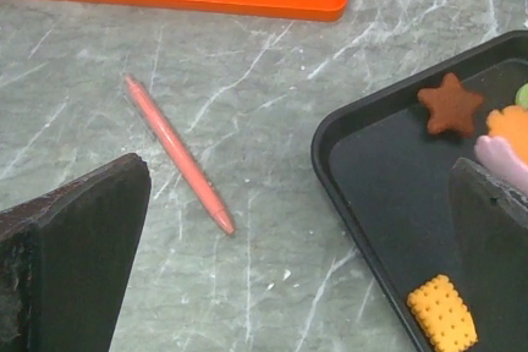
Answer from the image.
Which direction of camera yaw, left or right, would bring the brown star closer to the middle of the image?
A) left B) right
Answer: B) right
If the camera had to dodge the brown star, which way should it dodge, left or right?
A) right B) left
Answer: B) left
